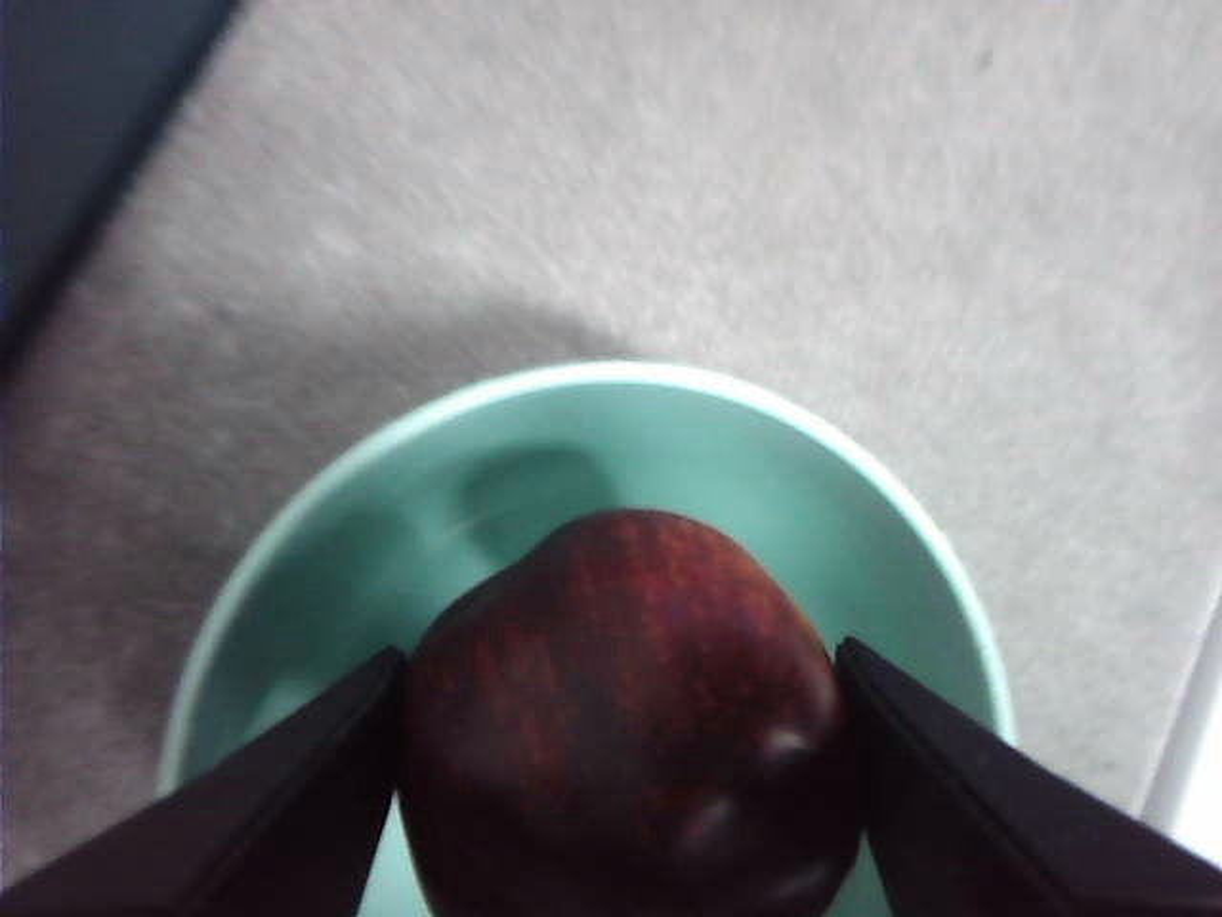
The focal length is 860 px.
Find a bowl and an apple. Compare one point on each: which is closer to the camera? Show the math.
Bowl: at (451, 491), depth ~ 15.4 cm
Apple: at (625, 730), depth ~ 9.7 cm
Depths: 9.7 < 15.4
Closer: apple
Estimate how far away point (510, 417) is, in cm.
13.4
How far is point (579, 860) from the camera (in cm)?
9.4
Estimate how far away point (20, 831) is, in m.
0.160
